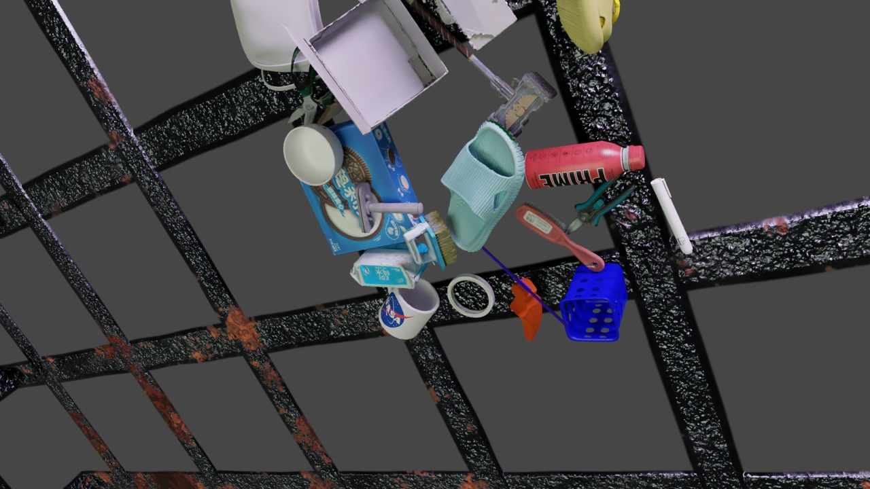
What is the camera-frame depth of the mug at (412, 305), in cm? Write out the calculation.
Edges: (427, 281), (387, 333)
Actual size across the line of sight ≈ 12.9 cm
Size in pixels = sqrt((427 - 387)^2 + (333 - 281)^2) = 66 px
Focal length ≈ 620 px
Depth = focal length * actual size / size in pixels = 620 * 12.9 / 66 = 121.2 cm
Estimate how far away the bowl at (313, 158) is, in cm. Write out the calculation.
Edges: (314, 123), (314, 186)
Actual size across the line of sight ≈ 10.9 cm
Size in pixels = 186 - 123 = 63 px
Depth = focal length * actual size / size in pixels = 620 * 10.9 / 63 = 107.3 cm
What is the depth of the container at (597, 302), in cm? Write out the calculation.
Edges: (605, 263), (605, 342)
Actual size across the line of sight ≈ 13.0 cm
Size in pixels = 342 - 263 = 79 px
Depth = focal length * actual size / size in pixels = 620 * 13.0 / 79 = 102.0 cm
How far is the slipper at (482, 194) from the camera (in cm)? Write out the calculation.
Edges: (512, 137), (449, 231)
Actual size across the line of sight ≈ 18.7 cm
Size in pixels = sqrt((512 - 449)^2 + (231 - 137)^2) = 113 px
Depth = focal length * actual size / size in pixels = 620 * 18.7 / 113 = 102.6 cm
